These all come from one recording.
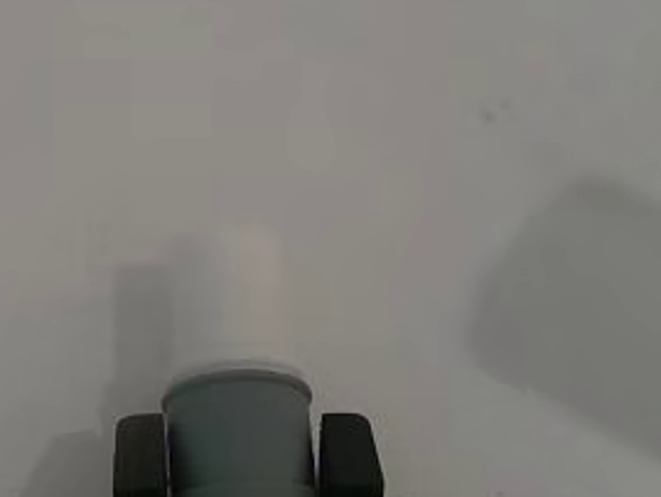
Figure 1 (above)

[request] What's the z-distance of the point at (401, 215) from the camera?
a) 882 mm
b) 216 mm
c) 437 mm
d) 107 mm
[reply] b)
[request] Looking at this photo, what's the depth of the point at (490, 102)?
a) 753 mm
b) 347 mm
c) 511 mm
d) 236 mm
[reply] d)
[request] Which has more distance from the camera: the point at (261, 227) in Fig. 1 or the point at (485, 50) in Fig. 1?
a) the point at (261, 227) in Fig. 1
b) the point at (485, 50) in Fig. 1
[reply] b)
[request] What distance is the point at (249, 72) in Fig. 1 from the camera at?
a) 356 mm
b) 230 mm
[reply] b)
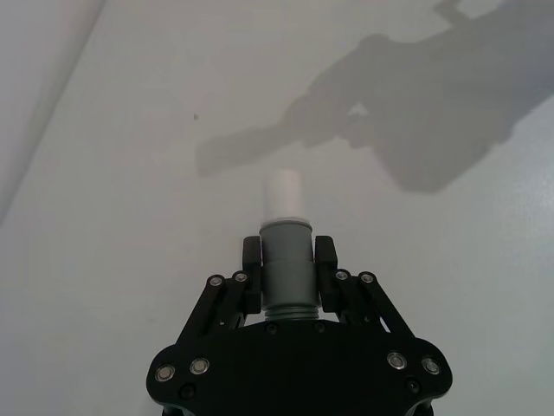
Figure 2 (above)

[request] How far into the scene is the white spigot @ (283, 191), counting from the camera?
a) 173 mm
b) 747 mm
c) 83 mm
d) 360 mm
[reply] a)
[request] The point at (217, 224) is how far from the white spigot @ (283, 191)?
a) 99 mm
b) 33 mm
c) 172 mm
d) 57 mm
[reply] a)
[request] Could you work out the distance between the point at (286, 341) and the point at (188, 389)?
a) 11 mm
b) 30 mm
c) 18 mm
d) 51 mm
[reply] b)
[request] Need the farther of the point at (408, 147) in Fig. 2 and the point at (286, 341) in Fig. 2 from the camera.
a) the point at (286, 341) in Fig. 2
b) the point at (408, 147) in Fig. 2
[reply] b)
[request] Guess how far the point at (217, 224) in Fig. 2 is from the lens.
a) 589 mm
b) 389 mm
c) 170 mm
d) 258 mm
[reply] d)
